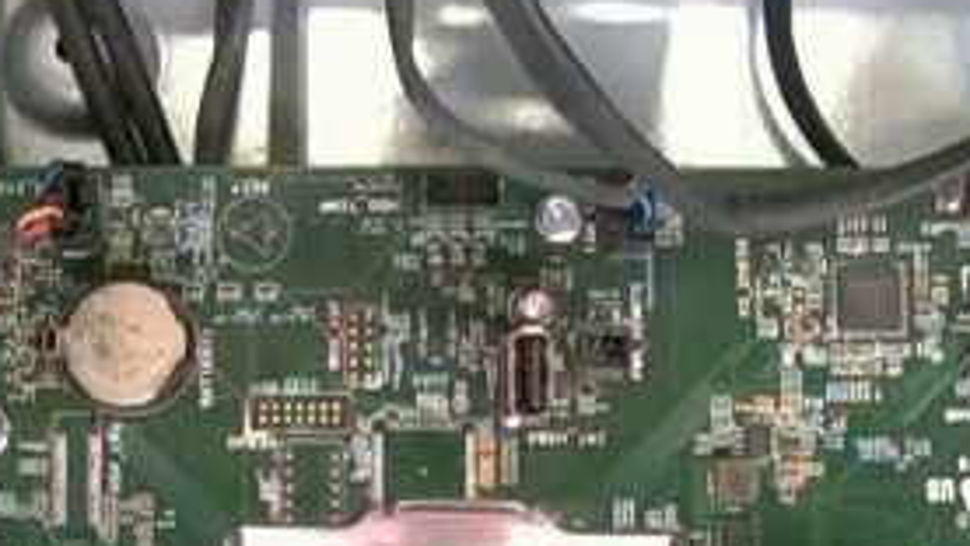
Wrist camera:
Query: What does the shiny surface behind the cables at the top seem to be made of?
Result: Metal
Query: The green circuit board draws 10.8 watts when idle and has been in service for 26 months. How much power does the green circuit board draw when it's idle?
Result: The green circuit board draws 10.8 watts when idle.
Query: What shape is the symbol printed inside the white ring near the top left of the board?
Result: A triangle
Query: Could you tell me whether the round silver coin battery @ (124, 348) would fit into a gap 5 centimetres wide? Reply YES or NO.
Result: YES.
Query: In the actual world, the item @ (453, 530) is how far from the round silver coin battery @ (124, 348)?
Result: About 6.1 centimetres.
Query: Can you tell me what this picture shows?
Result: It shows a close-up of a green circuit board with a coin battery, small chips and connectors, with dark and grey cables running across a shiny metal surface above it.
